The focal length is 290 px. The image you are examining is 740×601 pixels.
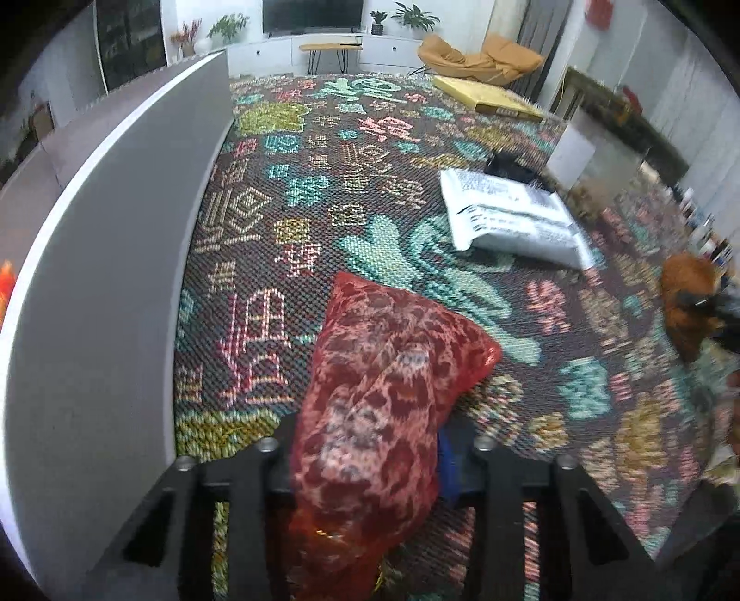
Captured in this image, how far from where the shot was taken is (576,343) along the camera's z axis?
0.560ft

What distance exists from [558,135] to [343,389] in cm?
61.8

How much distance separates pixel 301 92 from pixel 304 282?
14.16 inches

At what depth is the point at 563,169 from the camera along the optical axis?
225mm

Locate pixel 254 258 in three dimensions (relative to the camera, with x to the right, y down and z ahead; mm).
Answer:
(-80, -40, 177)

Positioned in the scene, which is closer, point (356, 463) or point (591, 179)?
point (356, 463)

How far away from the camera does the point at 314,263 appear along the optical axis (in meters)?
0.18

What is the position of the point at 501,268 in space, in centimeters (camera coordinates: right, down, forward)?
(9.3, -3.6, 19.3)

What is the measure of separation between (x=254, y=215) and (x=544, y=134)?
1.652 feet

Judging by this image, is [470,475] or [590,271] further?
[590,271]

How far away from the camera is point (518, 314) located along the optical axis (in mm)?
176

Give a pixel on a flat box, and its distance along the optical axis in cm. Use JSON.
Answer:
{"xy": [490, 94], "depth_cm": 37.9}

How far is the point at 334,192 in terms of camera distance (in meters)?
0.21

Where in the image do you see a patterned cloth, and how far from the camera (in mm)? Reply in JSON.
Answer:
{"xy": [370, 194], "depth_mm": 211}

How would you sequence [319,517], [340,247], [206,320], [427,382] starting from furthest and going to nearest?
[340,247], [206,320], [427,382], [319,517]

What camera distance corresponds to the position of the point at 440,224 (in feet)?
0.67

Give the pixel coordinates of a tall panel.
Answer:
(130, 240)

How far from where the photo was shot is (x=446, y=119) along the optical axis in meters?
0.32

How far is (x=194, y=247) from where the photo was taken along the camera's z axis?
0.575 ft

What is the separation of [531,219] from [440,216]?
0.07 meters

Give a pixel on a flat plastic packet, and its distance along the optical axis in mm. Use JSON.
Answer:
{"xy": [509, 217], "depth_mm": 187}
